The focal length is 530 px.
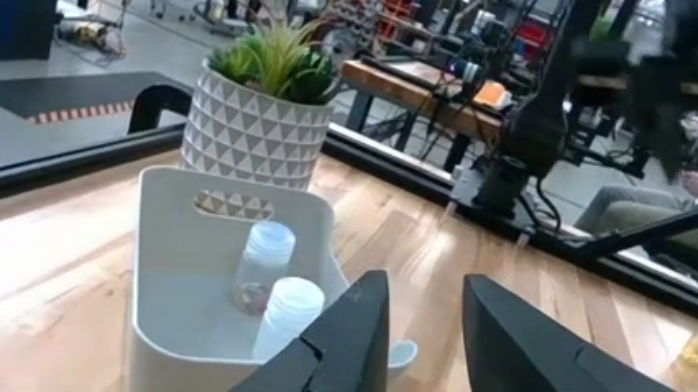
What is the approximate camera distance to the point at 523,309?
0.09 metres

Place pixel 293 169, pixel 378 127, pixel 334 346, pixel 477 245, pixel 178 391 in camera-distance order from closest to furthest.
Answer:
pixel 334 346 → pixel 178 391 → pixel 293 169 → pixel 477 245 → pixel 378 127

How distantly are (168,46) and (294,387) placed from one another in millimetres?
4247

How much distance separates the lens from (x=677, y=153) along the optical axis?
364 millimetres

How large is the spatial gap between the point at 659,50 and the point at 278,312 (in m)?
0.32

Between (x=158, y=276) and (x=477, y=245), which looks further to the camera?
(x=477, y=245)

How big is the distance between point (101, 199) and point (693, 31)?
48.5cm

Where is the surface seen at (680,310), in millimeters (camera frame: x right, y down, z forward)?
(448, 155, 683)

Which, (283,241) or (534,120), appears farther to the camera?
(534,120)

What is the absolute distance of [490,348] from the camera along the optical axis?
85mm

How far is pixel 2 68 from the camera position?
2.93 meters

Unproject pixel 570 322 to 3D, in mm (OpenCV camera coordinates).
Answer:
(238, 136, 551)

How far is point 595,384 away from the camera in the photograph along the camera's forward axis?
0.200ft

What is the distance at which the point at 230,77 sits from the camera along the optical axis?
491 millimetres

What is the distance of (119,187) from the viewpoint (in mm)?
505

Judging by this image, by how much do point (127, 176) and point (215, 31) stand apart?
4.09 metres

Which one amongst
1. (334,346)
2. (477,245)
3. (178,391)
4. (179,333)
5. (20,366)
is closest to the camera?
(334,346)

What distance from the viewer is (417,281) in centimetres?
52.9

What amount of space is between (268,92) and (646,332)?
1.632 feet

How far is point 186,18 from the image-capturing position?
14.332 ft

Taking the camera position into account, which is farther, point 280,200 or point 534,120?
point 534,120

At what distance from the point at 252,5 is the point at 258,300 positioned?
416.1cm

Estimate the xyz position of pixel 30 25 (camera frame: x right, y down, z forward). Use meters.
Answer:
(-1.790, -0.961, 3.119)
